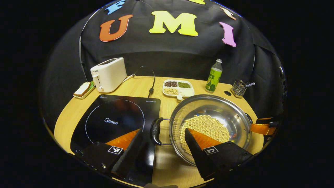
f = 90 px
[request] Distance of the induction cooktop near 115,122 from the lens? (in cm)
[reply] 18.6
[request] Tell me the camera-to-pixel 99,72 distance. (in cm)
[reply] 27.5
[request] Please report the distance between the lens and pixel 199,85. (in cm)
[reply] 45.9
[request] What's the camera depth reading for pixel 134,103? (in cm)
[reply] 25.5
